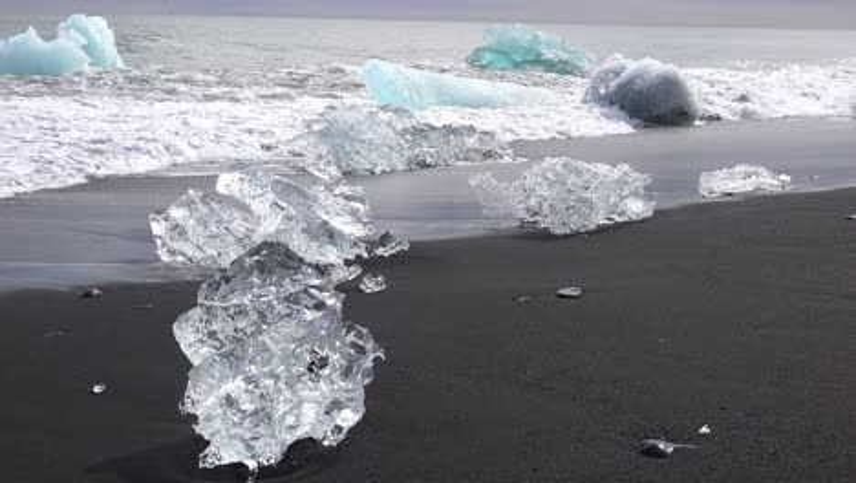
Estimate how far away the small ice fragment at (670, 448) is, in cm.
239.8
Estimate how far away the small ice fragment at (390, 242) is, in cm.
494.5
